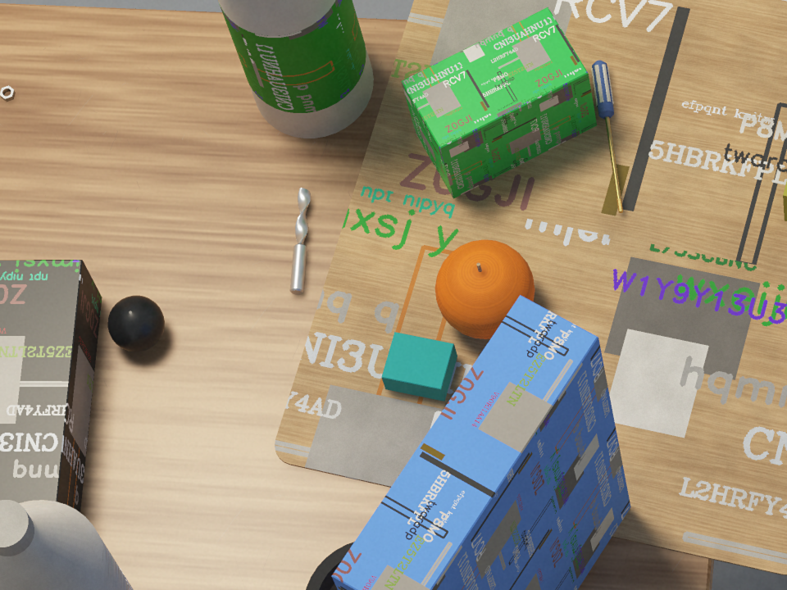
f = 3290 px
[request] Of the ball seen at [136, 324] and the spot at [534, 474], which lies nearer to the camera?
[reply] The spot at [534, 474]
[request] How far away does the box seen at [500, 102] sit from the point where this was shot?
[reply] 2.27 meters
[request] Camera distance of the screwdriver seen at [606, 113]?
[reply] 2.33 meters
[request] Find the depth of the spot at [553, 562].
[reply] 2.11 meters
